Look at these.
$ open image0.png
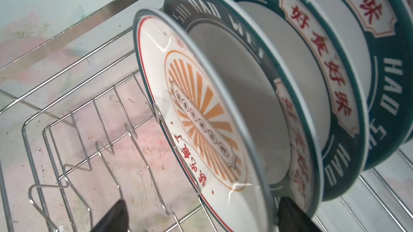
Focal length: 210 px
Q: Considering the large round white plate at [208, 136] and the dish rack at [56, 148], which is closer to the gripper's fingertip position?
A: the large round white plate
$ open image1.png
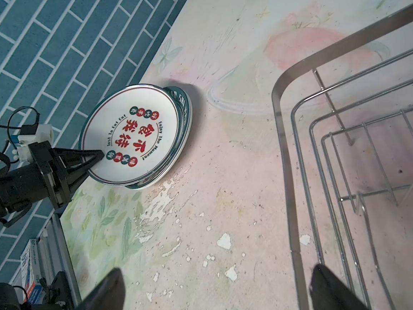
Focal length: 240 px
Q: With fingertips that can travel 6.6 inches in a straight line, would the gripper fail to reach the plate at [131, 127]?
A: yes
